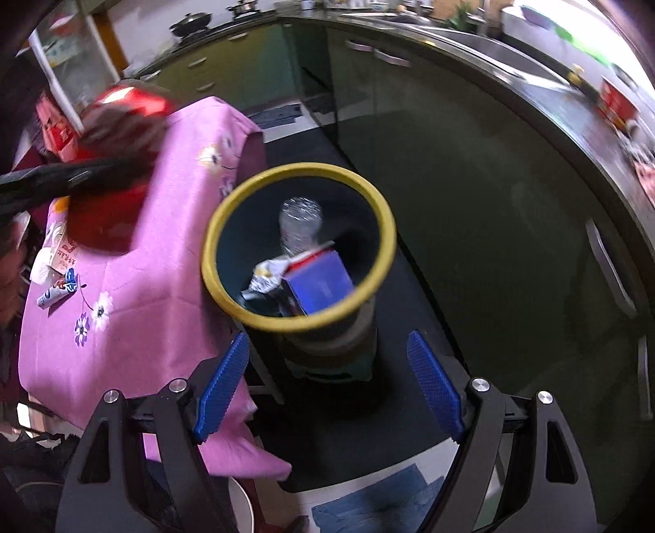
Find out if point (497, 377) is farther than 16 inches from the camera
Answer yes or no.
Answer: Yes
Estimate the camera's range to point (292, 256).
Answer: 15.0 inches
What is the direct line distance between point (316, 462) and point (292, 256)?
Answer: 29.0 inches
Looking at this photo, what's the depth of point (316, 462)?
Answer: 26.7 inches
Let me know the depth of point (372, 395).
Answer: 30.0 inches
Work out how far point (181, 190) is from the camera's viewpoint.
Answer: 10.9 inches
Is the distance from the camera to point (299, 160) greater than the distance to point (452, 168)? Answer yes or no.
Answer: Yes
